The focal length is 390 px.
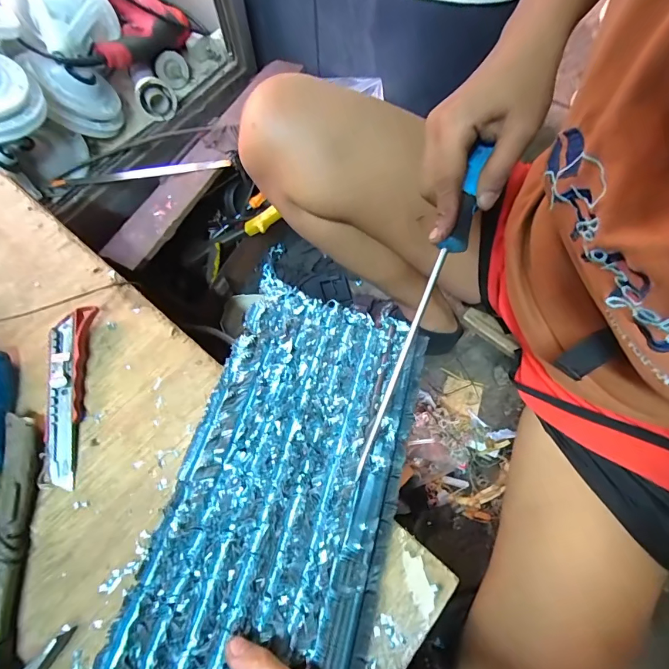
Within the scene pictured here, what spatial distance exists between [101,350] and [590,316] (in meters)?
0.436

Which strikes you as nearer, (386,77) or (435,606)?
(435,606)

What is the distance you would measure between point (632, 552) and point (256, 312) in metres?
0.407

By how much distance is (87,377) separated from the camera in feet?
1.201

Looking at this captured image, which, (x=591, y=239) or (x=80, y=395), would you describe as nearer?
(x=591, y=239)

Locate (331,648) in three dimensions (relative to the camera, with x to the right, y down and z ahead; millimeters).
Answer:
(-1, 214, 267)

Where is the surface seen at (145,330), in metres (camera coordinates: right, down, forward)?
(-0.181, -0.004, 0.382)

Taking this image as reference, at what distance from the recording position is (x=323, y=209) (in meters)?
0.413

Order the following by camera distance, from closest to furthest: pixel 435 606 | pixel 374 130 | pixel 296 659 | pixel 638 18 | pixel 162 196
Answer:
pixel 638 18, pixel 296 659, pixel 435 606, pixel 374 130, pixel 162 196

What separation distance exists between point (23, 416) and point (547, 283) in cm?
47.7

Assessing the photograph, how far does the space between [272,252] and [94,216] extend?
281 millimetres

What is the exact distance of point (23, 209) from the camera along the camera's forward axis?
0.424 metres

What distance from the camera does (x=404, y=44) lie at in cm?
64.5

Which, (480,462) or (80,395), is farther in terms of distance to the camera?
(480,462)

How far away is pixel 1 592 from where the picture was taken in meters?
0.292

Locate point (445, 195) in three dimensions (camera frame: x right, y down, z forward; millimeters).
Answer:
(79, -98, 276)

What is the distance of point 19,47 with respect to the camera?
0.532m

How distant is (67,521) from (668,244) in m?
0.445

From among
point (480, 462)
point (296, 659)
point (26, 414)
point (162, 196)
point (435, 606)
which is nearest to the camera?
point (296, 659)

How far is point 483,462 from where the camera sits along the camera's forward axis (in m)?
0.643

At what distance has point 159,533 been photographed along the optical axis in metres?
0.285

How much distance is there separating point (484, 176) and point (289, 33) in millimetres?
667

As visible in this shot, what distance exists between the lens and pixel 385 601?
30.6 centimetres
